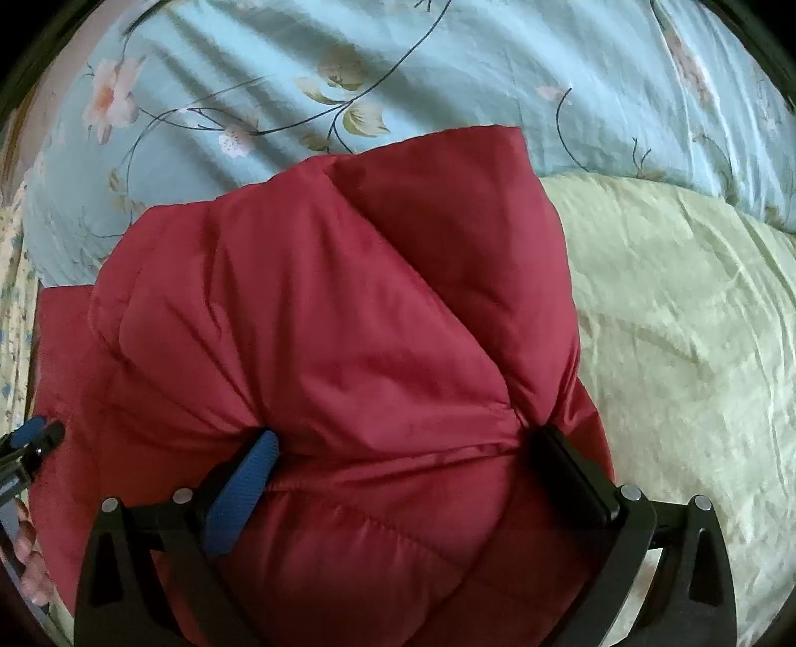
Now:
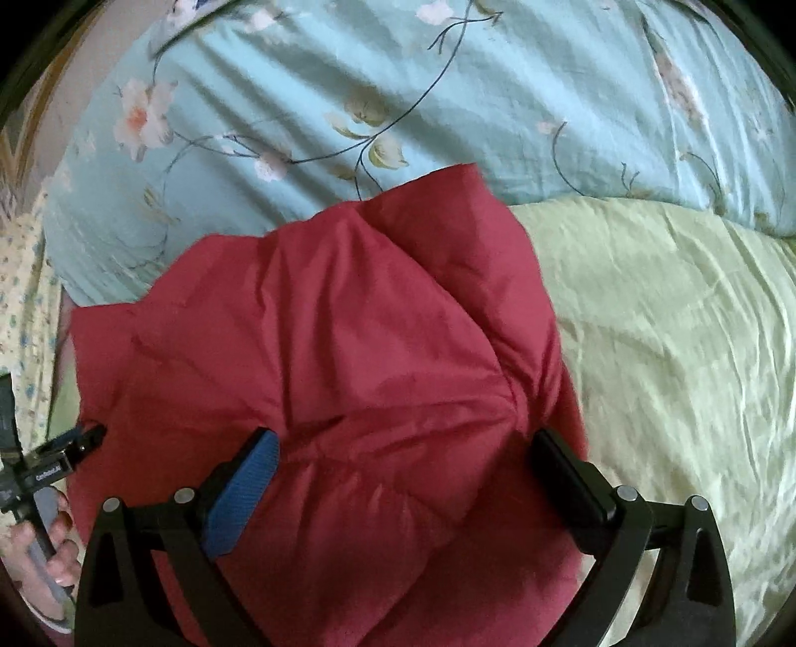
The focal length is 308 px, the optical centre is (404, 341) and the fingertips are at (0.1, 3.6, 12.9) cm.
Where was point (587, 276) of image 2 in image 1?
[599, 260]
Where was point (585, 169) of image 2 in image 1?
[592, 142]
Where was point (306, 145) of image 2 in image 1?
[274, 113]
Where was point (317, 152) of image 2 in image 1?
[286, 119]
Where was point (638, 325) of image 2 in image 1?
[661, 319]
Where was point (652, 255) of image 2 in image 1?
[669, 240]
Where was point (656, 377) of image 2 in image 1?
[684, 382]
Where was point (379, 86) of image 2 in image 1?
[357, 45]
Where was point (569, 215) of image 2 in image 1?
[575, 190]
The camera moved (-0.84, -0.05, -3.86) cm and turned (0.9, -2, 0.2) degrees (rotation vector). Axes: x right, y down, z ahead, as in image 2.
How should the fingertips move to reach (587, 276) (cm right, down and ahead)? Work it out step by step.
In image 1: (599, 260)
Lens distortion: too large to triangulate
Depth ≈ 18.8 cm
Right of the camera ≈ 13.1 cm
Down from the camera ≈ -4.6 cm
Offset = (right, down, depth) - fingertips = (13.1, -4.6, 18.8) - (0.1, 3.6, 12.9) = (13.0, -8.2, 5.9) cm
Would the fingertips close on that exact spot? no
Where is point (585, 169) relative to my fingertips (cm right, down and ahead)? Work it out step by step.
In image 1: (592, 142)
Lens distortion: too large to triangulate
Depth ≈ 19.6 cm
Right of the camera ≈ 15.2 cm
Down from the camera ≈ -14.4 cm
Offset = (right, down, depth) - fingertips = (15.2, -14.4, 19.6) - (0.1, 3.6, 12.9) = (15.1, -18.0, 6.7) cm
Would the fingertips close on that exact spot? no
